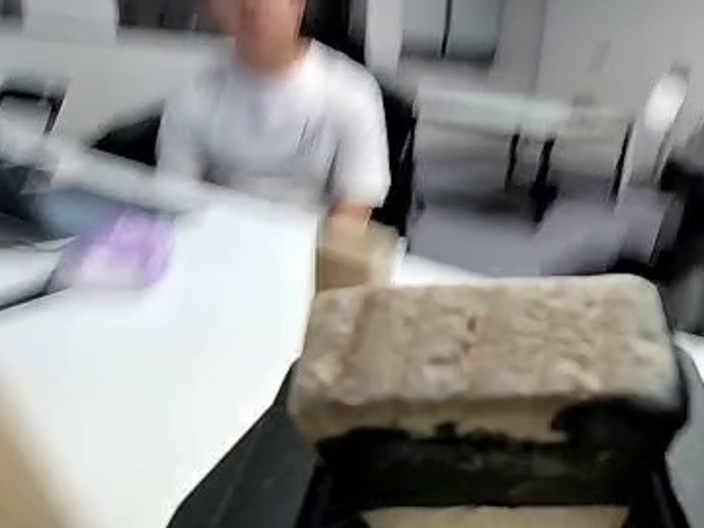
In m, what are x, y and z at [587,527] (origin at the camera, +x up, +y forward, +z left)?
(-0.032, 0.067, -0.028)

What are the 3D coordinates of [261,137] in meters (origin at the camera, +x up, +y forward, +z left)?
(0.233, 1.174, 0.161)

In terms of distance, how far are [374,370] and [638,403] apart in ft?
0.08

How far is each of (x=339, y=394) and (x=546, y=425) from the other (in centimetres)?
2.0

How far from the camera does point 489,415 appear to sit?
0.05 m

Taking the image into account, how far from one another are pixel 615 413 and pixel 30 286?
0.79 m

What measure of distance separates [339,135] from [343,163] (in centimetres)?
5.2

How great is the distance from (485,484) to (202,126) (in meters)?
1.21

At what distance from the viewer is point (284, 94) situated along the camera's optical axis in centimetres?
115.5

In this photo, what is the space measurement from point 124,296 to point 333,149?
22.28 inches

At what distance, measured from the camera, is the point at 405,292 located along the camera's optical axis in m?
0.06

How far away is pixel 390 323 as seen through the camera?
61 mm

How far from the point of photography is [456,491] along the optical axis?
0.06 m

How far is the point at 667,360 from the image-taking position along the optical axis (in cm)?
5.2

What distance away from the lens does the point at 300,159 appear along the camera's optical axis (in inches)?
46.48

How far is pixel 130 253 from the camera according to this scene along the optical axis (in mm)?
771

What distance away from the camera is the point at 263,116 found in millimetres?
1165

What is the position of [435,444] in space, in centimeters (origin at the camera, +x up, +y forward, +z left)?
(-1.8, 5.8, -0.8)
